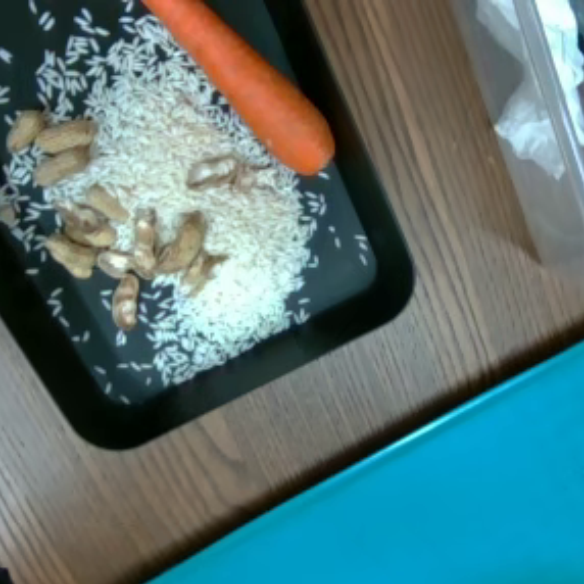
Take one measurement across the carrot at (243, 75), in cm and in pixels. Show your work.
Actual size ≈ 2.4 cm
Edges: (223, 94), (263, 59)
Size in the image = √((263 - 223)² + (94 - 59)²) = 53 px
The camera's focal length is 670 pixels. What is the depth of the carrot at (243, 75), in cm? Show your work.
Depth = focal length · actual size / size in the image = 670 · 2.4 / 53 = 30.3 cm
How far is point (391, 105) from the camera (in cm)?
34.2
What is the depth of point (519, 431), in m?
0.41
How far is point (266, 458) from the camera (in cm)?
38.6
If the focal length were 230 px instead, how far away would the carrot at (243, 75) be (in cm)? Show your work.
Depth = focal length · actual size / size in the image = 230 · 2.4 / 53 = 10.4 cm
